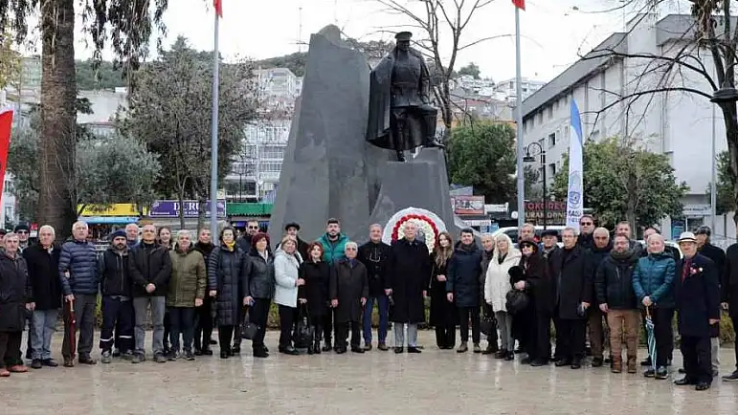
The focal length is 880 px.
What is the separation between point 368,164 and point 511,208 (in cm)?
3967

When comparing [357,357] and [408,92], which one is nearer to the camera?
[357,357]

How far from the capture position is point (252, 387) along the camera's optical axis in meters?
8.90

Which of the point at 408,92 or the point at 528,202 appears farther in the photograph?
the point at 528,202

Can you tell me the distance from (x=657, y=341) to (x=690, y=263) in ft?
3.33

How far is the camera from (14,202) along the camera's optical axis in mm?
54101

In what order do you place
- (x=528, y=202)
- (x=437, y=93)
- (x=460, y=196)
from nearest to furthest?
(x=437, y=93), (x=460, y=196), (x=528, y=202)

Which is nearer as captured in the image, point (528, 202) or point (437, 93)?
point (437, 93)

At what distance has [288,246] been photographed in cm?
1142

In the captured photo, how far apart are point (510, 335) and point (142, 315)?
15.2ft

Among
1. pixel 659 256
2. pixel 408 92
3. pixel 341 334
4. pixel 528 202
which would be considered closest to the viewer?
pixel 659 256

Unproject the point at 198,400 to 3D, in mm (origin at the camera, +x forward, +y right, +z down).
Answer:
(8180, -1591, 1801)

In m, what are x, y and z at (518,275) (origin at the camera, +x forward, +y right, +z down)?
(10.94, 1.84, 0.85)

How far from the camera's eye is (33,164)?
1554 inches

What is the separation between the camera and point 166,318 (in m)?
11.0

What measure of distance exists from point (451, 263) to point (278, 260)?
2283 millimetres

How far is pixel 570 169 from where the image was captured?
1829 centimetres

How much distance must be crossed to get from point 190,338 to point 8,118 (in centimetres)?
532

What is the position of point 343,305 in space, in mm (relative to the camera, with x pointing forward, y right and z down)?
(11600, -341, 1292)

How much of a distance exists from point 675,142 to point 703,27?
34.1 metres

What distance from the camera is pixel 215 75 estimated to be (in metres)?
22.7

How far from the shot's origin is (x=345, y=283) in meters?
11.6

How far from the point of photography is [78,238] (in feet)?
34.2
